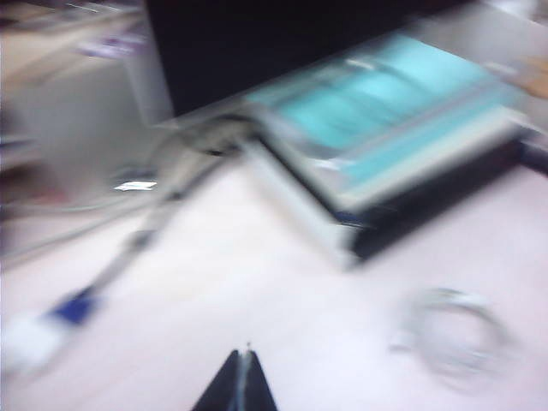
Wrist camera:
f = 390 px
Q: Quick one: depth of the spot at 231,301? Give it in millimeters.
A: 385
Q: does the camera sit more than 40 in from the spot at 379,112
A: no
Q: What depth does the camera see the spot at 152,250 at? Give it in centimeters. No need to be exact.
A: 44
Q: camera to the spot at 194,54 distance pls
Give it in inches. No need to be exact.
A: 11
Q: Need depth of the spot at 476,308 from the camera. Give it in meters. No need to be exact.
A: 0.37
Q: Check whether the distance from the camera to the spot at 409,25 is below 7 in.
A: no
